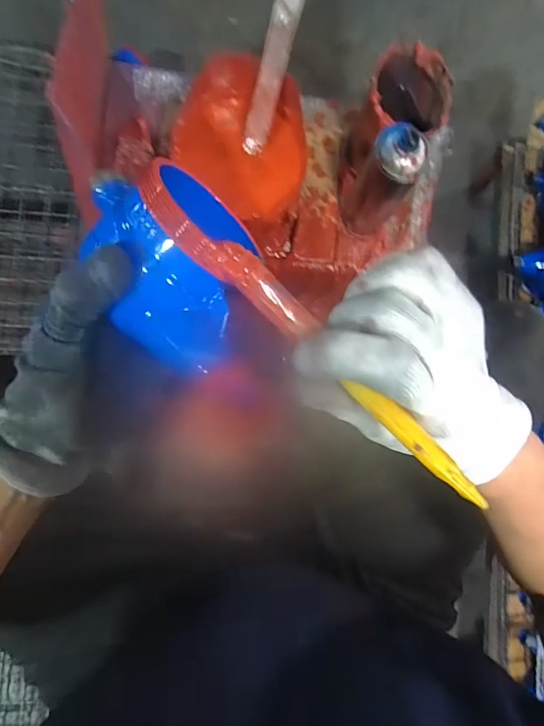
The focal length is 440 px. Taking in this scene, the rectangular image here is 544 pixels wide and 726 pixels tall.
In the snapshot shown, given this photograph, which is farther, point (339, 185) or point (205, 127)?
point (339, 185)

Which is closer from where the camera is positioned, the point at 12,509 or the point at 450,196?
the point at 12,509

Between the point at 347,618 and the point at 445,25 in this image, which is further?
the point at 445,25

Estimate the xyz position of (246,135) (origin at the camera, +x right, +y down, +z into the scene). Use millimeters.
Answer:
(-27, -266, 541)

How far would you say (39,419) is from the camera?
9.65 inches

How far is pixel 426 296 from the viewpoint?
0.195 meters

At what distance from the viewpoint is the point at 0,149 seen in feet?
2.441

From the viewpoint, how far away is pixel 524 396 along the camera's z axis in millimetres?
429

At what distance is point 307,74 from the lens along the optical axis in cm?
93.4

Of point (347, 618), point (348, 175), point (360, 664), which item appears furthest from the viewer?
point (348, 175)

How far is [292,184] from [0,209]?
1.568 ft

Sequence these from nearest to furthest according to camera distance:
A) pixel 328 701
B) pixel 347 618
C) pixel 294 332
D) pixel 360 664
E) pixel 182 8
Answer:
1. pixel 294 332
2. pixel 328 701
3. pixel 360 664
4. pixel 347 618
5. pixel 182 8

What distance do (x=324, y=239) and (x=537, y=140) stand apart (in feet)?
1.558

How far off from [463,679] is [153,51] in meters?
1.106

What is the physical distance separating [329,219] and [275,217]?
11.5 centimetres

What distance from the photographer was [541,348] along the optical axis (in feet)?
1.405

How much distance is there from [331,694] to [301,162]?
52.9cm

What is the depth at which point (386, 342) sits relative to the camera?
0.175 m

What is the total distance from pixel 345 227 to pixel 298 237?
72 millimetres

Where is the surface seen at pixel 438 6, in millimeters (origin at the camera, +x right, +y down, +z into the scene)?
(339, -712, 915)

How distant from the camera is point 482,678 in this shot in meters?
0.253

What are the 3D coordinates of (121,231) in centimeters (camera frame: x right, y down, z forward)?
(-7.5, -6.5, 23.3)

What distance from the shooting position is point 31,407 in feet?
0.793
